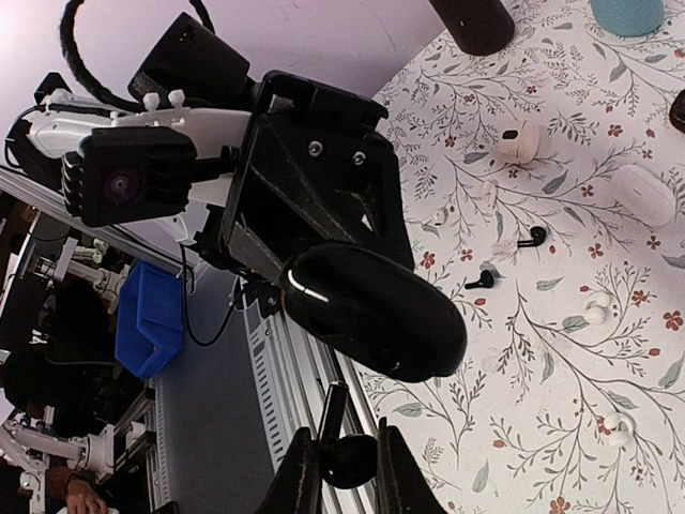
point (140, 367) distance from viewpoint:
71.2cm
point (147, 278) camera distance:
72.4cm
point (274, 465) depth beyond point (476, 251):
5.5cm
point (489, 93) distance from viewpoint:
42.4cm
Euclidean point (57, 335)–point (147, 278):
138.2cm
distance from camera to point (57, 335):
149.2cm
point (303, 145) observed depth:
13.6cm
